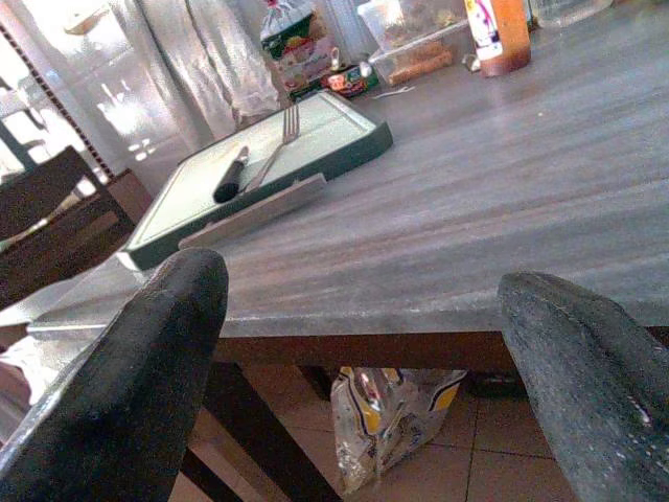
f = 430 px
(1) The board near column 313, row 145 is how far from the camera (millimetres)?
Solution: 428 millimetres
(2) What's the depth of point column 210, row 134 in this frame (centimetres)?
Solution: 99.3 centimetres
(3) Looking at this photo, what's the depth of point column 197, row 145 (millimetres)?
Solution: 987 millimetres
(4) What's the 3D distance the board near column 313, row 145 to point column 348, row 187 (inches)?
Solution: 3.9 inches
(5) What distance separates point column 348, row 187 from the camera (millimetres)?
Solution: 353 millimetres
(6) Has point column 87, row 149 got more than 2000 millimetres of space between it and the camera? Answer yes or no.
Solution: no
